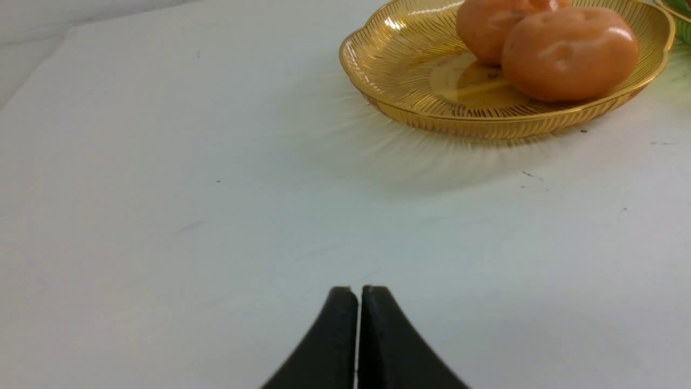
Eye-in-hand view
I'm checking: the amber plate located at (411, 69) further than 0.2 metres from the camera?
yes
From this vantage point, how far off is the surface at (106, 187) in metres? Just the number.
0.387
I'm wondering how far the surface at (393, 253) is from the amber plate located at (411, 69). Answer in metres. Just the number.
0.207
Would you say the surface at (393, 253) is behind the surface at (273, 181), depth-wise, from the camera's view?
no
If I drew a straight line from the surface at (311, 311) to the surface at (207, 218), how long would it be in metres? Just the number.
0.117
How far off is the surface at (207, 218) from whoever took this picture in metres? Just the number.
0.342
